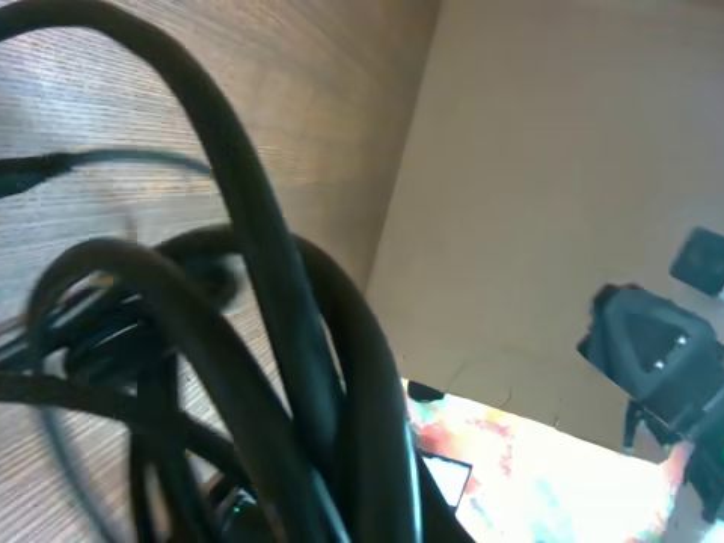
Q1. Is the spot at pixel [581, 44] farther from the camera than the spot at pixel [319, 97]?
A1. Yes.

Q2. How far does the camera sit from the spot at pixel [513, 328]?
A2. 93.6 cm.

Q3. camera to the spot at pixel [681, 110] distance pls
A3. 79.0 cm.

